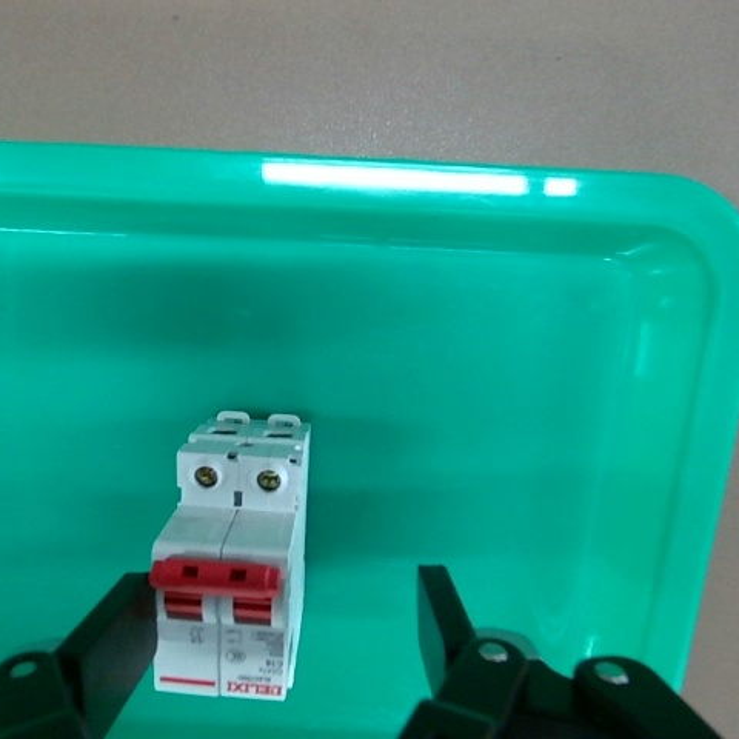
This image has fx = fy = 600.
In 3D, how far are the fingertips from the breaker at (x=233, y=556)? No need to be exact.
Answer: The gap is 2 cm.
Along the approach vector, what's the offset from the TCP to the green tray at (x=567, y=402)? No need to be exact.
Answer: 5 cm.
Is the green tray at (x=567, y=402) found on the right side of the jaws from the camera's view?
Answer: yep
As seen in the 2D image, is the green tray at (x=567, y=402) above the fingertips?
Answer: Yep.
